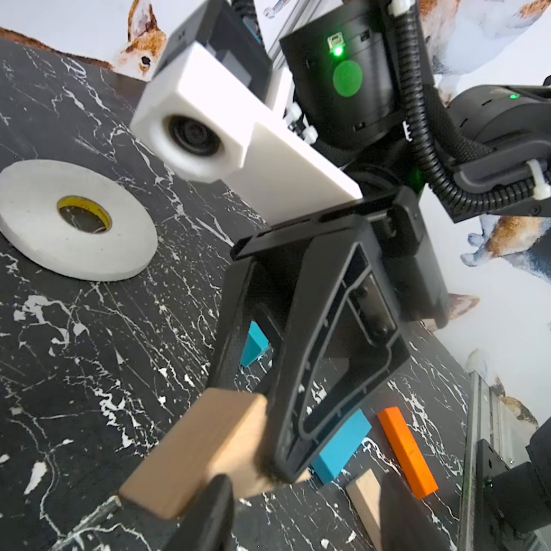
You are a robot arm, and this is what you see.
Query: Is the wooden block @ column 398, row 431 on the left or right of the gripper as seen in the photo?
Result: right
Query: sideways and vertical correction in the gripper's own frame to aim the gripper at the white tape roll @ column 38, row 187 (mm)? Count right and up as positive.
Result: (-214, 28)
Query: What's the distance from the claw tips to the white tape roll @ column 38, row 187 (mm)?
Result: 311
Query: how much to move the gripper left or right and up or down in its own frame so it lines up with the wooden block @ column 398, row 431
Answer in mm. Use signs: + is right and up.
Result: (100, -221)
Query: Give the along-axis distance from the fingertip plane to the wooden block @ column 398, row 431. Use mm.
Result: 222
